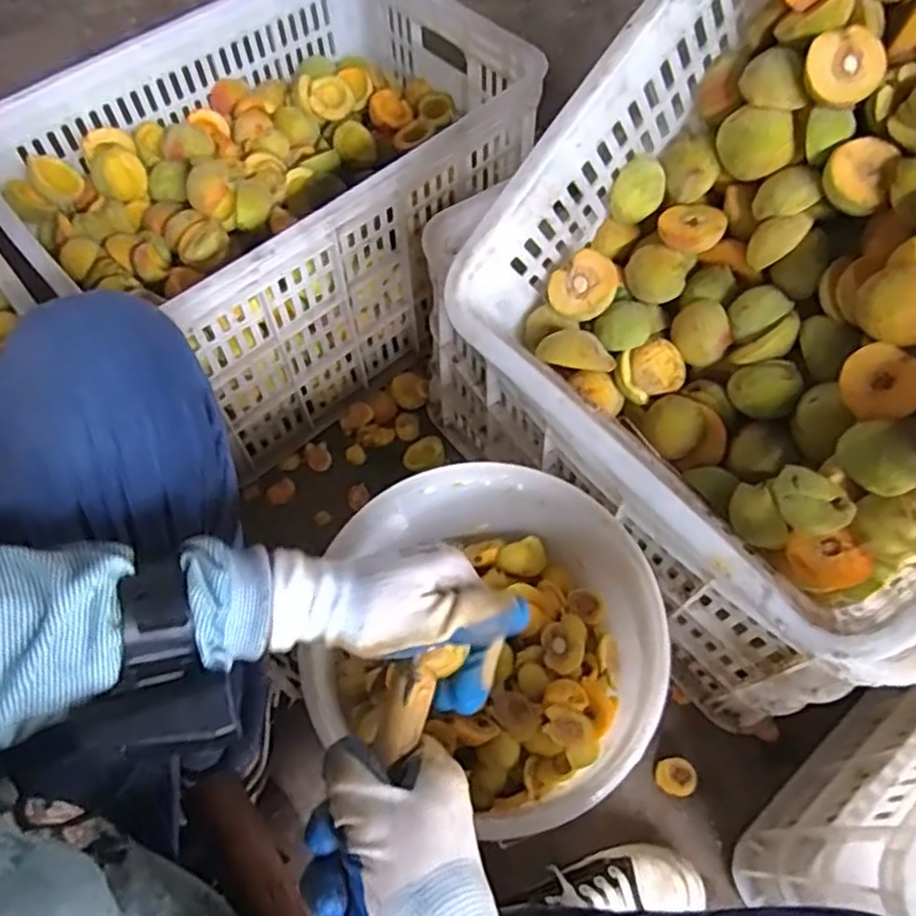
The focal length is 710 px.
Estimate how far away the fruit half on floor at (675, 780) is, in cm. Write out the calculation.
Opposite edges: (654, 777), (698, 777)
Real size ≈ 4.3 cm
Size in the image = 698 - 654 = 44 px
Distance from the camera = focal length * real size / size in the image = 710 * 4.3 / 44 = 69.4 cm
